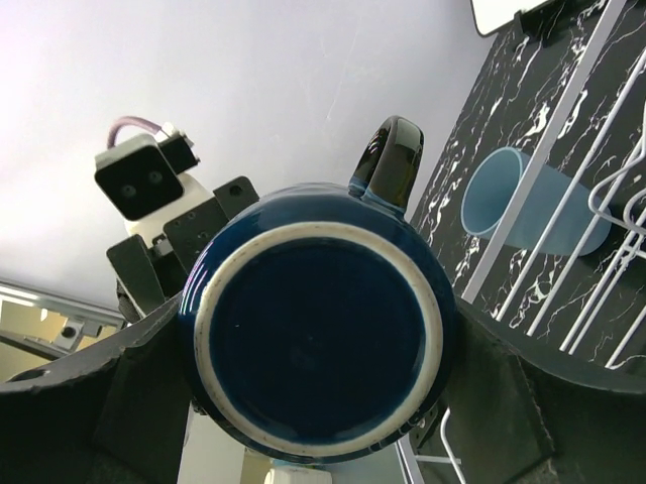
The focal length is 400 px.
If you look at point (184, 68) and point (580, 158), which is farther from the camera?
point (184, 68)

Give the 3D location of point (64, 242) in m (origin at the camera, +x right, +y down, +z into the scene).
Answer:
(-0.522, -0.008, 0.776)

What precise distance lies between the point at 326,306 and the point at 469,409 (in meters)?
0.05

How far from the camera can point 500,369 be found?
0.299ft

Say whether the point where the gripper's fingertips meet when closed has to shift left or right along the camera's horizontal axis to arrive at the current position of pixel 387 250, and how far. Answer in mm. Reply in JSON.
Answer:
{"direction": "right", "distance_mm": 17}

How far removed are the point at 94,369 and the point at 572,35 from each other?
1.880 feet

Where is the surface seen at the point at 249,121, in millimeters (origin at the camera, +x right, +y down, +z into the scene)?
(-138, -224, 707)

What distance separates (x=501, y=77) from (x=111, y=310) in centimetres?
85.1

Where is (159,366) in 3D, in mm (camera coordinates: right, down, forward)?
(-42, 31, 100)

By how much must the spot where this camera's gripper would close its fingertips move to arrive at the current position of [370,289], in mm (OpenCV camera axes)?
(13, -8, -45)

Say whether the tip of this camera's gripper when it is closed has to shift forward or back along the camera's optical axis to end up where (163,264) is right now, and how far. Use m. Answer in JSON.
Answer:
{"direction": "forward", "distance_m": 0.097}

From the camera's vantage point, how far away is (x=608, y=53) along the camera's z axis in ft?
1.29

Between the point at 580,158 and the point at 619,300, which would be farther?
the point at 580,158

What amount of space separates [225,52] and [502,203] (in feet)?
1.74

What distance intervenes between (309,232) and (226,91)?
667mm

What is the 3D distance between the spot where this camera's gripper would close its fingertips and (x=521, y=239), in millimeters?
241

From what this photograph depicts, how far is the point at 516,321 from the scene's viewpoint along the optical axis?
1.327 feet

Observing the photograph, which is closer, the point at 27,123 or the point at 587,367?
the point at 587,367

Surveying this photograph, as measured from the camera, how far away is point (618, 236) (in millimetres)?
321

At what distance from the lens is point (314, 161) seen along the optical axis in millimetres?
738

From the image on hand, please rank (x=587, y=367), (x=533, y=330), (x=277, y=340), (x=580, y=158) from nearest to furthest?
(x=587, y=367), (x=277, y=340), (x=533, y=330), (x=580, y=158)

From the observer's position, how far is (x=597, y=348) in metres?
0.31

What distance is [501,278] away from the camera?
1.469ft

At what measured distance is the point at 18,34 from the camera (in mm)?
638

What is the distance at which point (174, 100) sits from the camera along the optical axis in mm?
690

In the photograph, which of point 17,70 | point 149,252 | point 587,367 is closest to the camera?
point 587,367

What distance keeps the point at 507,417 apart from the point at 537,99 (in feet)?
1.65
